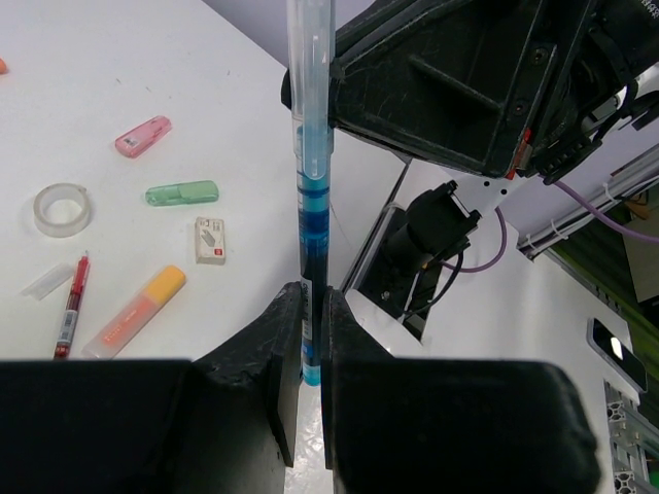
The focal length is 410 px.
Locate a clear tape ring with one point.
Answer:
(62,209)

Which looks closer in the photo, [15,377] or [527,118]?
[15,377]

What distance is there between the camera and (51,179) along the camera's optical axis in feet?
1.37

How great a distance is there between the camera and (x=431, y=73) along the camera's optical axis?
12.4 centimetres

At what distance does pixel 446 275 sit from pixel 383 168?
8.68 inches

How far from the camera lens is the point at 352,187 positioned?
653 mm

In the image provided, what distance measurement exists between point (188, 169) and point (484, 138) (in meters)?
0.44

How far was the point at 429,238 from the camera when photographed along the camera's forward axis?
0.51 metres

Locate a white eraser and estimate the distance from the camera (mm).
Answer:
(210, 239), 458 mm

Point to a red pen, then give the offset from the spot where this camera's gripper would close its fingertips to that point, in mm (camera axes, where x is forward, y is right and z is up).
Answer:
[71,319], offset (205, -222, -44)

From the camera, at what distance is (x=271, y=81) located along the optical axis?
692mm

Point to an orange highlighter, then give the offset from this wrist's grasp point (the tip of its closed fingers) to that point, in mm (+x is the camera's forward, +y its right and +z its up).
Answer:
(134,311), offset (228, -177, -40)

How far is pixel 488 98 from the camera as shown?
0.467 ft

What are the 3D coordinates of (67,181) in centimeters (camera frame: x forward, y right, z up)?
(42.5, -27.8, 7.3)

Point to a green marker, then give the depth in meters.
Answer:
(181,192), 0.475 meters

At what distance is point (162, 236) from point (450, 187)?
0.34 meters

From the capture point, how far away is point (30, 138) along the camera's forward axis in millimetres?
429

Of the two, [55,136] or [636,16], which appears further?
[55,136]

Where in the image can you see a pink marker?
[143, 136]

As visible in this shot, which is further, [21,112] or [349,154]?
[349,154]

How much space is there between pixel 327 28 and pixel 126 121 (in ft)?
1.62

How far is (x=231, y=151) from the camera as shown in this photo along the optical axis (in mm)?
563

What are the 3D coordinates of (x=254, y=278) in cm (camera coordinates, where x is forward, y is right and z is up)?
(47.8, -8.8, -3.3)
